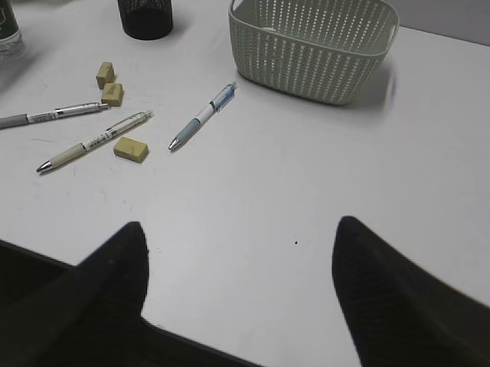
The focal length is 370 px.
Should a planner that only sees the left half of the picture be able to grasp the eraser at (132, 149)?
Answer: yes
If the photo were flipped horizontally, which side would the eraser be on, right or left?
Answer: right
